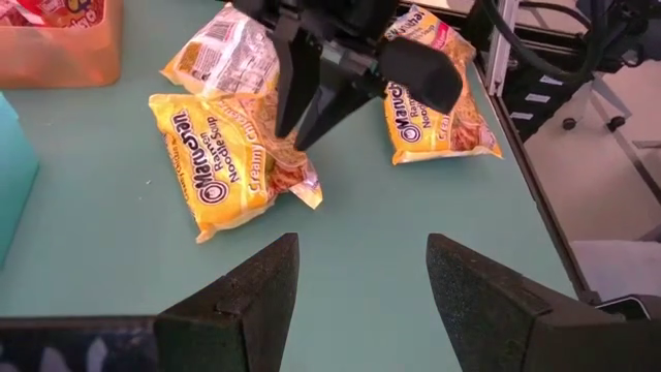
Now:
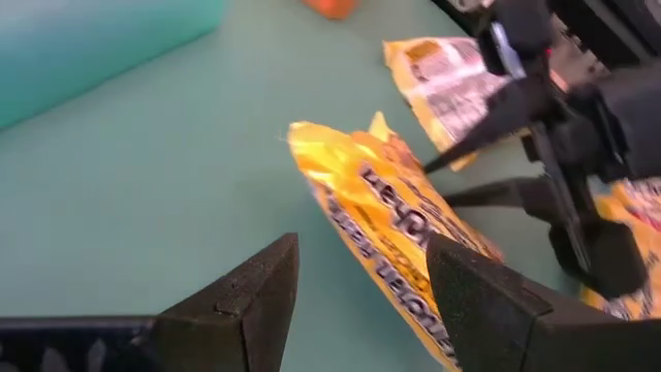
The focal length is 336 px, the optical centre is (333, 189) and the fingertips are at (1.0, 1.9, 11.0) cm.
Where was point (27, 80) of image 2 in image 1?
out of view
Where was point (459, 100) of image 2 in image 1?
[238, 74]
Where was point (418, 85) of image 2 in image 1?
[205, 83]
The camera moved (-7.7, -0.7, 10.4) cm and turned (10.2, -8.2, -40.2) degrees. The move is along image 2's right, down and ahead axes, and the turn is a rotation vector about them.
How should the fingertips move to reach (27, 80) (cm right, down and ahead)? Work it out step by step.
Match in image 1: out of view, so can't triangulate
Depth ≈ 12.7 cm
Right of the camera ≈ -11.7 cm
Down from the camera ≈ -4.2 cm
Offset = (right, down, depth) − fingertips = (-11.7, -4.2, 12.7) − (1.0, 1.9, 11.0) = (-12.7, -6.1, 1.7) cm
Is that point where the fingertips would close? no
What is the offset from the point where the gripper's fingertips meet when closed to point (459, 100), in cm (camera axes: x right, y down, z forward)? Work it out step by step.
Match in image 1: (238, 74)
Lens distortion: small
Corrected for the turn = (238, 74) rotated by (-10.2, 8.2, 40.2) degrees = (358, 119)
Parallax in x = 358 − 459 = -101 px
Pixels from centre = 358 − 333 = 25 px
Depth = (focal length × move right − pixels from centre × move ahead) / parallax = (336 × (-7.7) − 25 × 10.4) / (-101) = (-2587.2 − 260) / (-101) = -2847.2 / (-101) = 28.2 cm
Right of the camera = (x − centre x) × depth / focal length = (459 − 333) × 28.2 / 336 = 10.6 cm
Down from the camera = (y − centre y) × depth / focal length = (100 − 189) × 28.2 / 336 = -7.5 cm
Offset = (right, down, depth) − fingertips = (10.6, -7.5, 28.2) − (1.0, 1.9, 11.0) = (9.6, -9.4, 17.2) cm
Is that point where the fingertips would close? no
